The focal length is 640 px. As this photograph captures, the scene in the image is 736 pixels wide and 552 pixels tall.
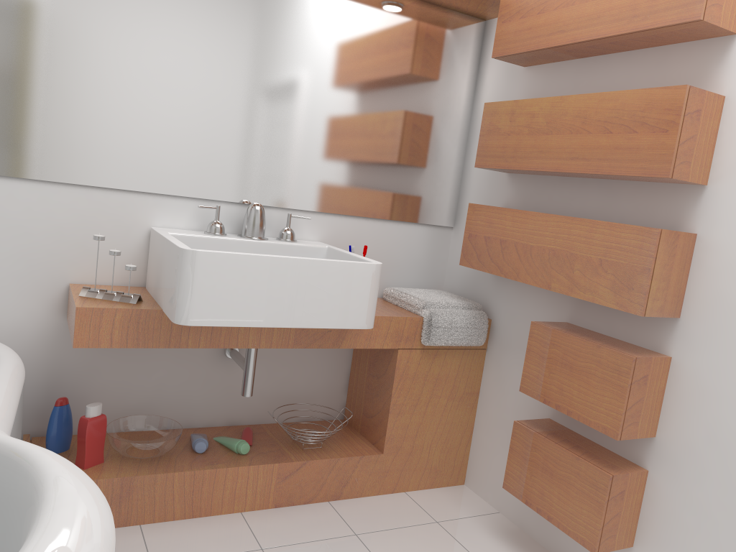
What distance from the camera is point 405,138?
2.63 metres

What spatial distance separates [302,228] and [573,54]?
1.16 meters

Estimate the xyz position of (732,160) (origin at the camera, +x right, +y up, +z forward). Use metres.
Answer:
(0.98, 0.31, 1.72)

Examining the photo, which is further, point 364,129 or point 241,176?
point 364,129

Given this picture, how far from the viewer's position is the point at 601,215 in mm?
2105

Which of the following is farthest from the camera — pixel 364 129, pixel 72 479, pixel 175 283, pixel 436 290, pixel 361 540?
pixel 436 290

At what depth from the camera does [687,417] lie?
1.80 metres

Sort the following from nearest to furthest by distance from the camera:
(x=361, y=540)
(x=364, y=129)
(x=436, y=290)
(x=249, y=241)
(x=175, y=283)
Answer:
(x=175, y=283) < (x=361, y=540) < (x=249, y=241) < (x=364, y=129) < (x=436, y=290)

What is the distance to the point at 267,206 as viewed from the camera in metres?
2.42

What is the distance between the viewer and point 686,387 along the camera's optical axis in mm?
1806

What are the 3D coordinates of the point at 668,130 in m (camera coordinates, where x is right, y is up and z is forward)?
(0.81, 0.39, 1.71)

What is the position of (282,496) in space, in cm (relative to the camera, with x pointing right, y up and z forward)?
(-30, -78, 227)

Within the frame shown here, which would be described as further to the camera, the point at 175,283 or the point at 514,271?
the point at 514,271

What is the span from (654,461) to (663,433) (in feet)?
0.31

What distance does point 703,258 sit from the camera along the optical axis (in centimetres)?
178

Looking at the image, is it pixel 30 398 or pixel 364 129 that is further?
pixel 364 129

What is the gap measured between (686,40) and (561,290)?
2.66 feet

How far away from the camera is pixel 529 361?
213cm

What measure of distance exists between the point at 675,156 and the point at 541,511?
3.80 feet

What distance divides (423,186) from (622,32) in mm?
1041

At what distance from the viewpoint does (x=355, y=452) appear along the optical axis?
7.93 feet

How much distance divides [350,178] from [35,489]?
1769mm

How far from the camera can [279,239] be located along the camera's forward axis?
2373 millimetres
